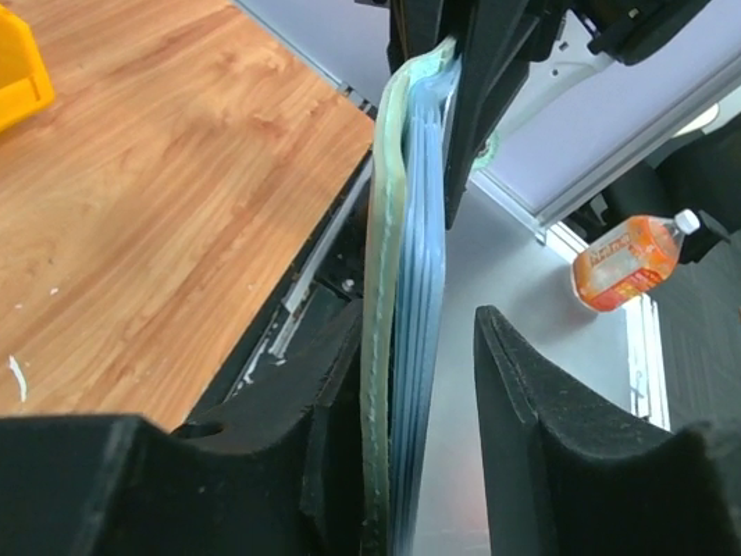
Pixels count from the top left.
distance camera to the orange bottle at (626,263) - 87.3 centimetres
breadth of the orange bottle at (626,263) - 9.8 centimetres
